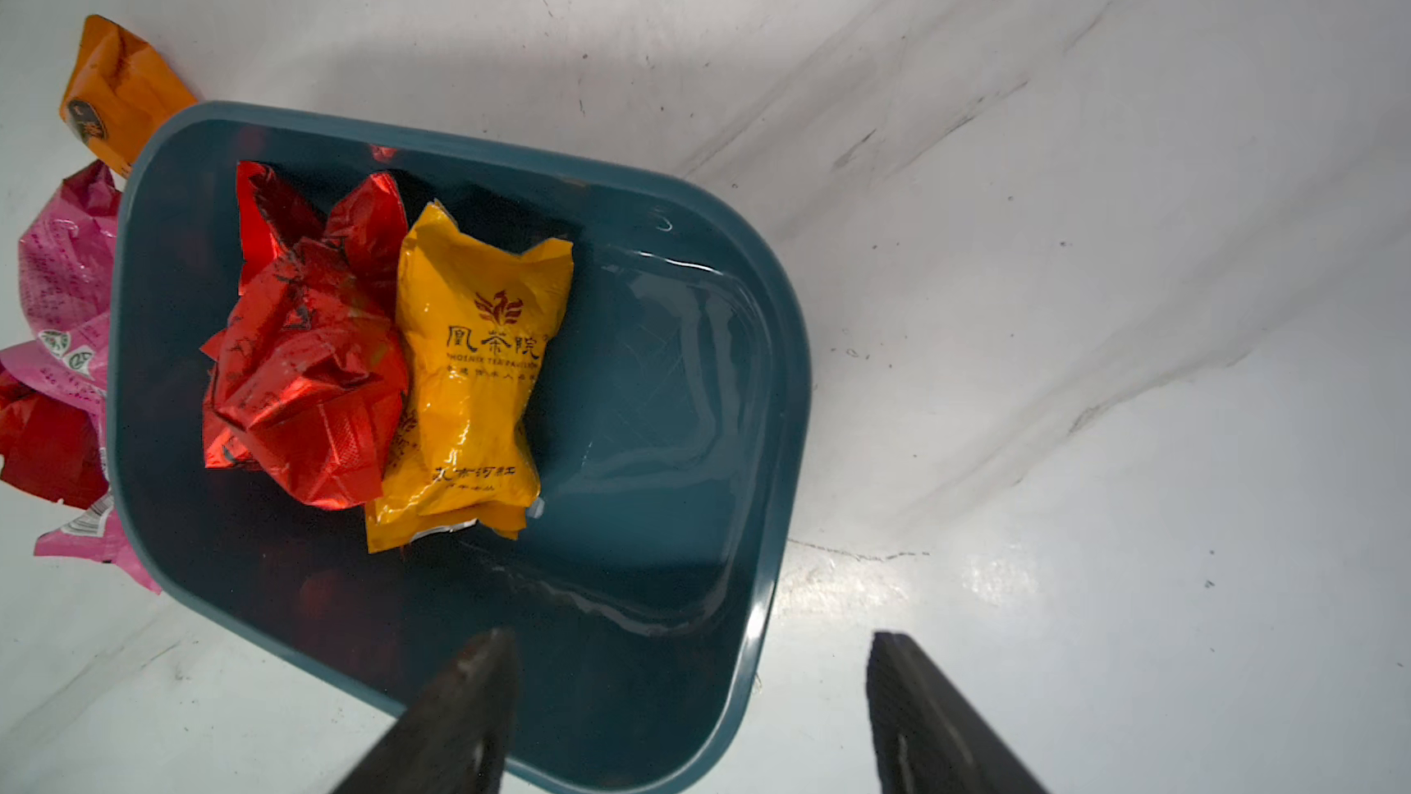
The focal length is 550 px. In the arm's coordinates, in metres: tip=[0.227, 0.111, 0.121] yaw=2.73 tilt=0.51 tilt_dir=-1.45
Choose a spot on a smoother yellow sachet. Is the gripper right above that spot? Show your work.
Smoother yellow sachet: pixel (479, 303)
Spot straight below the gripper: (747, 566)
Error right in the image ≈ -0.088 m
Error up in the image ≈ 0.062 m
Image right, in the arm's axes = (cos(yaw), sin(yaw)) = (cos(2.73), sin(2.73)) = (-0.916, 0.400)
Image up, in the arm's axes = (-sin(yaw), cos(yaw)) = (-0.400, -0.916)
Move = error right × image right + error up × image up = -0.088 × (-0.916, 0.400) + 0.062 × (-0.400, -0.916) = (0.056, -0.092) m
New position = tip + move = (0.227, 0.111) + (0.056, -0.092) = (0.283, 0.019) m
Distance to move = √(0.056² + (-0.092)²) = 0.108 m
Lined up (within 0.02 m)? 0.108 ≥ 0.02, so no
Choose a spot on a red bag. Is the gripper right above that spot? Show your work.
Red bag: pixel (310, 375)
Spot straight below the gripper: (747, 566)
Error right in the image ≈ -0.114 m
Error up in the image ≈ 0.042 m
Image right, in the arm's axes = (cos(yaw), sin(yaw)) = (cos(2.73), sin(2.73)) = (-0.916, 0.400)
Image up, in the arm's axes = (-sin(yaw), cos(yaw)) = (-0.400, -0.916)
Move = error right × image right + error up × image up = -0.114 × (-0.916, 0.400) + 0.042 × (-0.400, -0.916) = (0.088, -0.084) m
New position = tip + move = (0.227, 0.111) + (0.088, -0.084) = (0.315, 0.027) m
Distance to move = √(0.088² + (-0.084)²) = 0.122 m
Lined up (within 0.02 m)? 0.122 ≥ 0.02, so no
